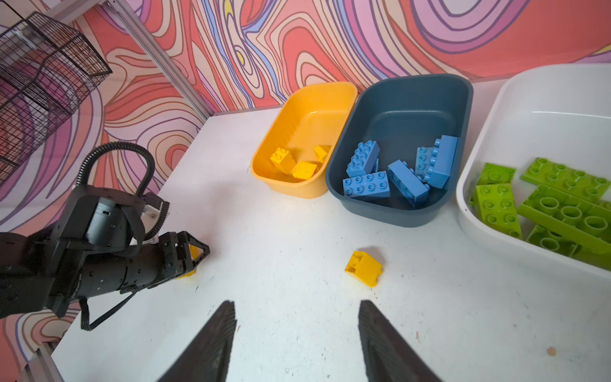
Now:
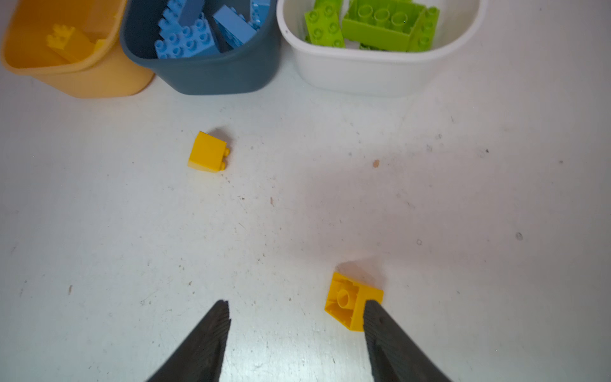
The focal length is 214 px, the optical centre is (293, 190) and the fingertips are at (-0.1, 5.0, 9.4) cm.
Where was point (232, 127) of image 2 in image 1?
[386, 251]
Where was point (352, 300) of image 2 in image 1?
out of view
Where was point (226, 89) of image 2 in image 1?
[388, 221]
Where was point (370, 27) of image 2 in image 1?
[558, 221]
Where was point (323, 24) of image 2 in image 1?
[495, 198]
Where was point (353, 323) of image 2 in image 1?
out of view
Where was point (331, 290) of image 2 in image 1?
out of view
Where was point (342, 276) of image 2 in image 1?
out of view
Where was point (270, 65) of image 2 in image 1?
[433, 213]
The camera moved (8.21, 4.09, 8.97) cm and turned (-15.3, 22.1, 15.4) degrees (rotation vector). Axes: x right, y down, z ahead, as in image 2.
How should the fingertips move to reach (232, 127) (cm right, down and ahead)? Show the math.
Match in image 1: (386, 251)
Lens distortion: small
With the camera's turn undone = (386, 251) rotated by (15.3, -22.1, -15.4) degrees = (301, 176)
Shift in x = 301 - 232 = 69 px
Pixels from centre = 301 - 293 = 8 px
Depth = (focal length · move right - pixels from centre · move ahead) / shift = (214 · 8.21 - 8 · 8.97) / 69 = (1756.94 - 71.76) / 69 = 1685.18 / 69 = 24.4 cm
Right of the camera ≈ -6.9 cm
Down from the camera ≈ -6.7 cm
Offset = (right, down, depth) - fingertips = (-6.9, -6.7, 24.4) - (-0.1, 5.0, 9.4) = (-6.8, -11.7, 15.0) cm
Between the fingers? no
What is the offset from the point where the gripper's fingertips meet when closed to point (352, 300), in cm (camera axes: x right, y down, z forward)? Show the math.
Match in image 1: out of view, so can't triangulate
Estimated depth ≈ 16.8 cm
Right of the camera ≈ 4.6 cm
Down from the camera ≈ 8.1 cm
Offset = (right, down, depth) - fingertips = (4.6, 8.1, 16.8) - (-0.1, 5.0, 9.4) = (4.7, 3.1, 7.4) cm
Between the fingers? no
